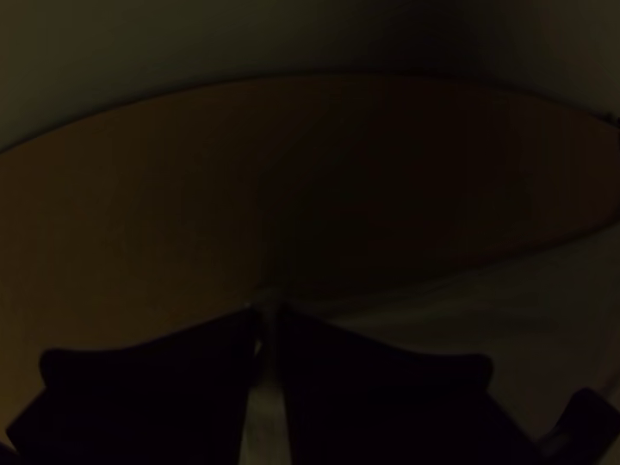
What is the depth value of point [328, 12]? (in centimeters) It's about 13.4 cm away.
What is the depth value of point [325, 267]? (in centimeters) It's about 11.3 cm away.
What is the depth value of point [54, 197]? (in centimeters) It's about 11.7 cm away.
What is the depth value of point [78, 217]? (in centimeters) It's about 11.6 cm away.
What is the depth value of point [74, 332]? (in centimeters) It's about 10.3 cm away.
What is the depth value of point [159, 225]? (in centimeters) It's about 11.9 cm away.
